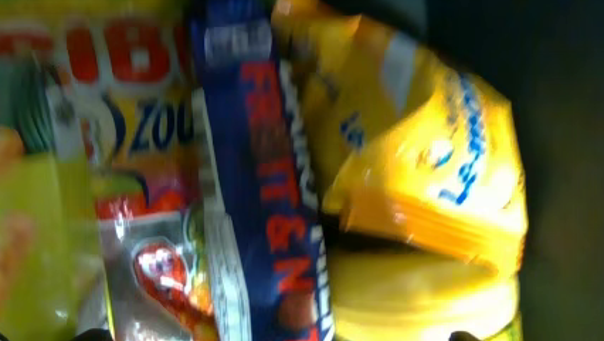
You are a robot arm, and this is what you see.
[request] Does the spot at pixel (464,95) lie beyond 6 cm of the camera?
[reply] Yep.
[request] How long would a straight line from the spot at pixel (430,334) to the spot at pixel (226,39) be? Round it.
[reply] 9 cm.
[request] Where along the depth axis is the spot at pixel (430,334), counting from the camera? Round it.
[reply] 11 cm.
[request] The spot at pixel (342,87) to the spot at pixel (360,206), how far? Round it.
[reply] 3 cm.
[request] the depth at the spot at pixel (360,206)? Round it.
[reply] 11 cm.
[request] Not the pixel distance, the real one: how far is the spot at pixel (464,95) from the spot at pixel (309,54)? Round it.
[reply] 4 cm.
[request] i need the depth for the spot at pixel (309,54)
Round it.
[reply] 12 cm.
